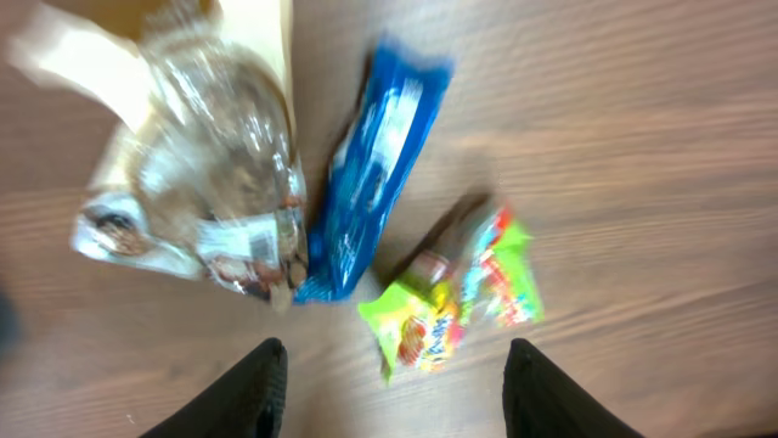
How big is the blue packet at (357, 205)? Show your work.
Real size ~ 18.2 cm
Edges: (320, 301), (416, 56)
Size in the image = sqrt((416 - 320)**2 + (301 - 56)**2) = 263 px
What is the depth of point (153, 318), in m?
0.32
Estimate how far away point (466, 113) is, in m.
0.28
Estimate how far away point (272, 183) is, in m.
0.24
